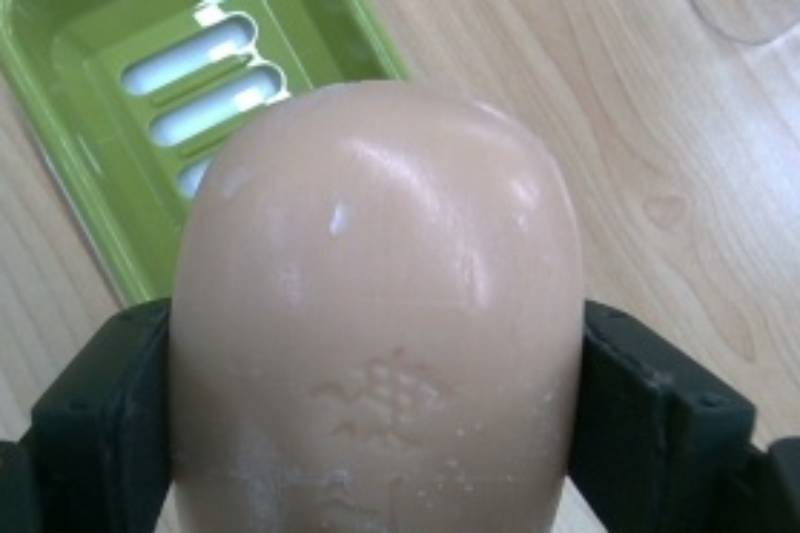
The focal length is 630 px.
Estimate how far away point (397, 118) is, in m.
0.08
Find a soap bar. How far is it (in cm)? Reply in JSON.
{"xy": [377, 322], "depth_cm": 7.5}
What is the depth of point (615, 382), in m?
0.08
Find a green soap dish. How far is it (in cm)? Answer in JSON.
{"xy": [144, 61], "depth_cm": 18.3}
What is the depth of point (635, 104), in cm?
20.9
